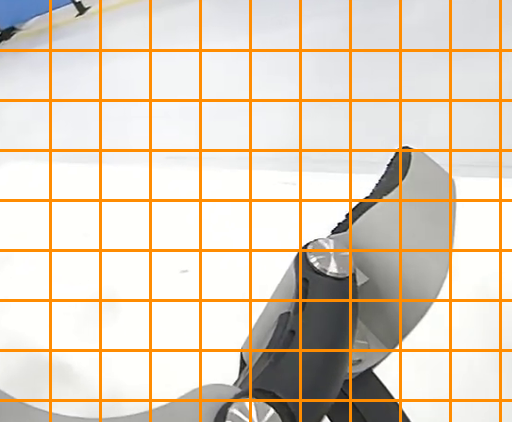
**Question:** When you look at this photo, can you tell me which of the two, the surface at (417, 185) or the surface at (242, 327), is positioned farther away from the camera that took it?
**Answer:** the surface at (242, 327)

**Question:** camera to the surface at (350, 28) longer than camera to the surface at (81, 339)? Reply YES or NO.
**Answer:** YES

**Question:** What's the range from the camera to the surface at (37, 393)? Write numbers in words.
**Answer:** forty-six centimetres

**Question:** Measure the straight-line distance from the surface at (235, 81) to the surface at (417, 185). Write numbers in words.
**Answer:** one hundred ninety centimetres

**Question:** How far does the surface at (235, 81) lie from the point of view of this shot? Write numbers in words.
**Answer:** one hundred ninety-two centimetres

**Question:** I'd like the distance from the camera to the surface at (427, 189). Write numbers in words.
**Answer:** ten centimetres

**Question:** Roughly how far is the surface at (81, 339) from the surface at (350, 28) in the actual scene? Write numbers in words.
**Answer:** one hundred sixty-nine centimetres

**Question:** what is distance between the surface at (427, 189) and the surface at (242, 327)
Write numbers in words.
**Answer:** thirty-six centimetres

